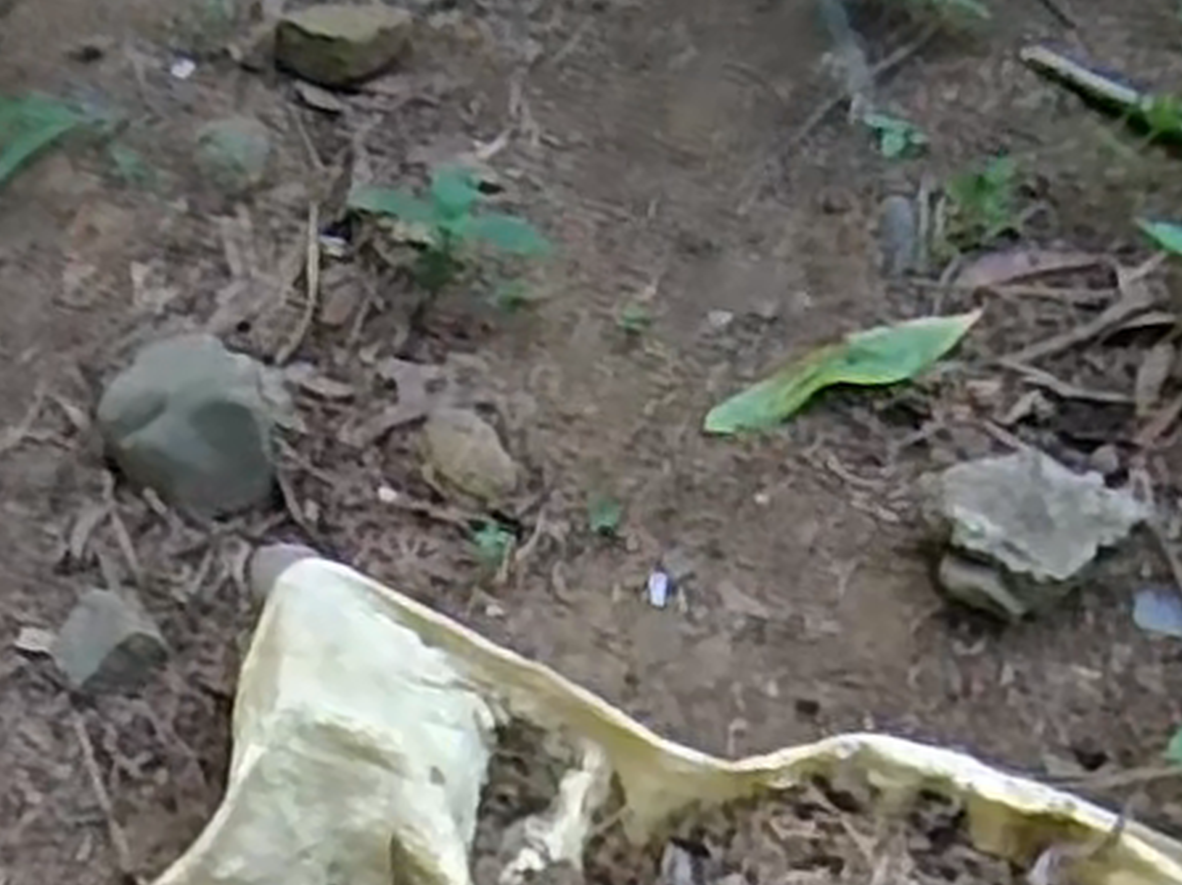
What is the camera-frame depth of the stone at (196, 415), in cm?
79.4
